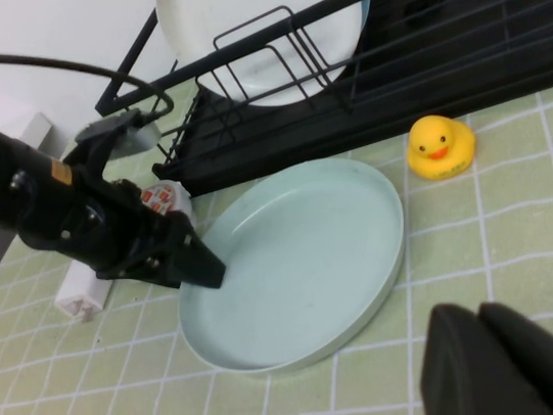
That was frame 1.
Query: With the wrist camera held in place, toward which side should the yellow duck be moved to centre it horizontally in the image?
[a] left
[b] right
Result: [a]
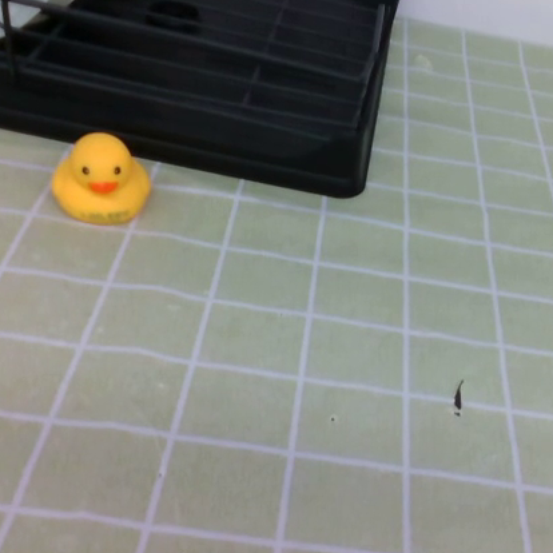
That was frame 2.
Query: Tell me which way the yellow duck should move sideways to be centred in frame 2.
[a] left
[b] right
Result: [b]
